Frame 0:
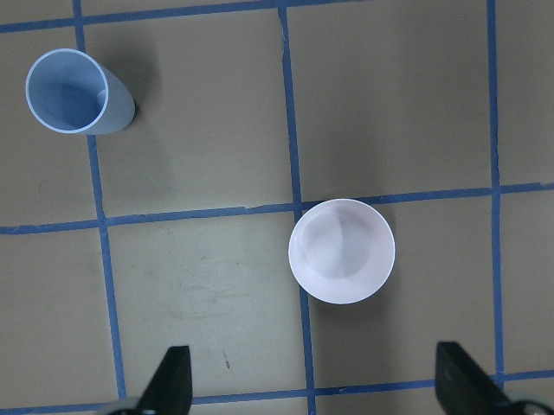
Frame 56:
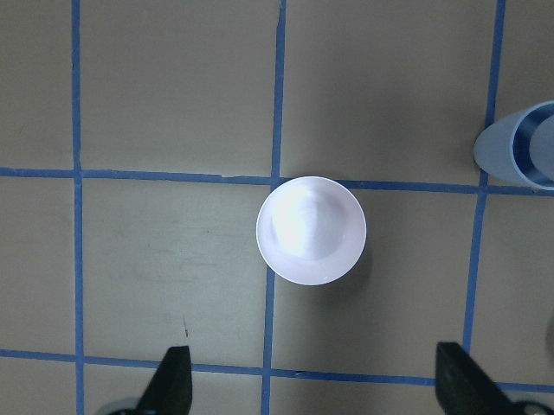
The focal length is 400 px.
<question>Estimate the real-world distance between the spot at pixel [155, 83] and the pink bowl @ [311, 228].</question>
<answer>0.248 meters</answer>
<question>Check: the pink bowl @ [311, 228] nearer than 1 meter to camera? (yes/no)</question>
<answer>yes</answer>
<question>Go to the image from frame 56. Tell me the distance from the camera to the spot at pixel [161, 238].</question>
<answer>0.484 meters</answer>
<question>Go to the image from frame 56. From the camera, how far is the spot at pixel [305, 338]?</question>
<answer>0.488 meters</answer>
